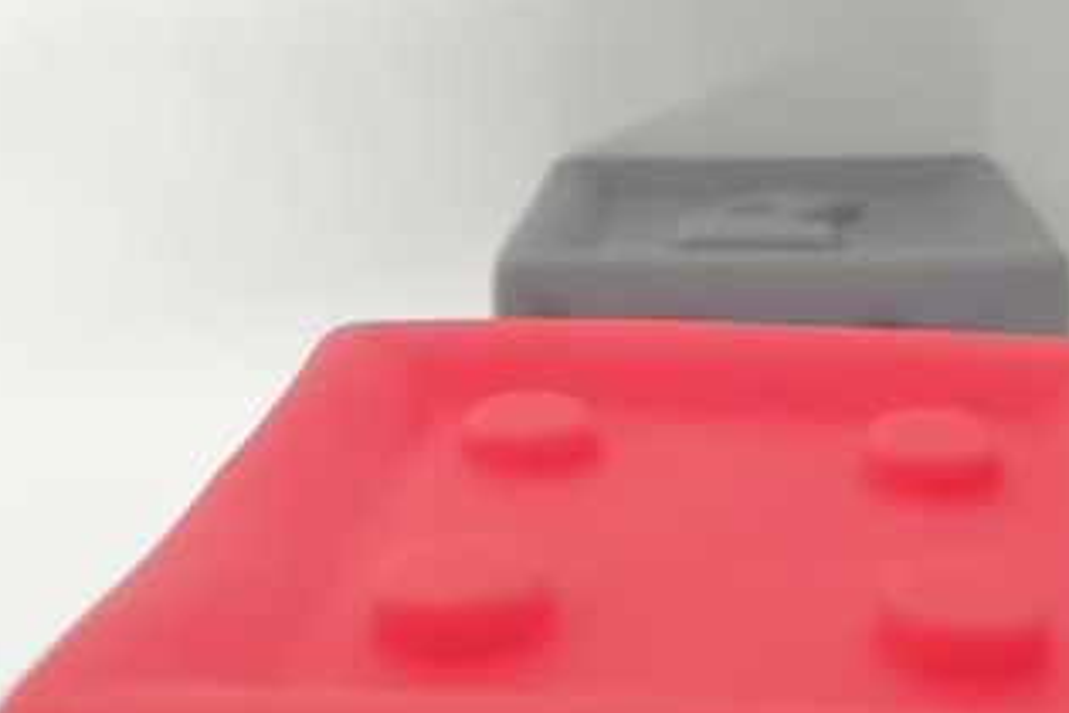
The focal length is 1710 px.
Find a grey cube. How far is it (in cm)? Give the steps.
Position in the image: (632, 235)
Endpoints: (519, 228), (1058, 246)
Apparent span = sqrt((1058 - 519)^2 + (246 - 228)^2) = 539 px
Actual span ≈ 5.6 cm
Depth = focal length * actual span / apparent span = 1710 * 5.6 / 539 = 17.8 cm
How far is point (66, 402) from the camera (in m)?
0.224
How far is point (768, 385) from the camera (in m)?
0.101
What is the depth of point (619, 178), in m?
0.213
